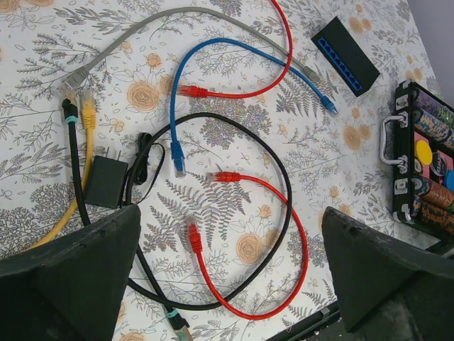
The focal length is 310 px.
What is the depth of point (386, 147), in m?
0.586
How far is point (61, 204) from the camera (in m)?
0.313
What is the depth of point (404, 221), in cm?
52.5
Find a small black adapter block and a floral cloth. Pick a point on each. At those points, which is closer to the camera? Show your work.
Small black adapter block: pixel (334, 42), depth: about 54.7 cm
Floral cloth: pixel (23, 40), depth: about 33.3 cm
Compare the depths: 33.3 < 54.7
Answer: floral cloth
